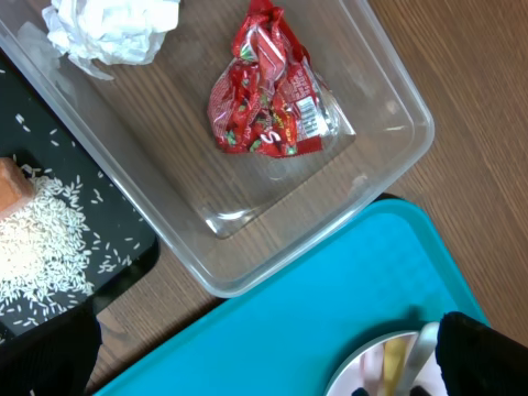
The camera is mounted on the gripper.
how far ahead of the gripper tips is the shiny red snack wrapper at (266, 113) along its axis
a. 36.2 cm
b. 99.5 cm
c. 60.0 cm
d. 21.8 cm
d
